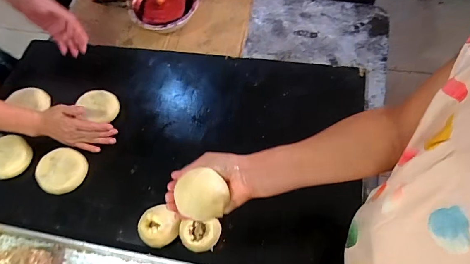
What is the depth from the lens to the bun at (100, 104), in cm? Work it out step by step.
Edge pixels: (75, 104), (120, 104)
Physical size parallel to the image plane ≈ 10.6 cm
Apparent size = 120 - 75 = 45 px
Focal length ≈ 320 px
Distance from the camera = focal length * physical size / apparent size = 320 * 10.6 / 45 = 75.4 cm
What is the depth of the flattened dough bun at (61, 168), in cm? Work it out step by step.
Edge pixels: (35, 170), (88, 170)
Physical size parallel to the image plane ≈ 11.7 cm
Apparent size = 88 - 35 = 53 px
Distance from the camera = focal length * physical size / apparent size = 320 * 11.7 / 53 = 70.6 cm
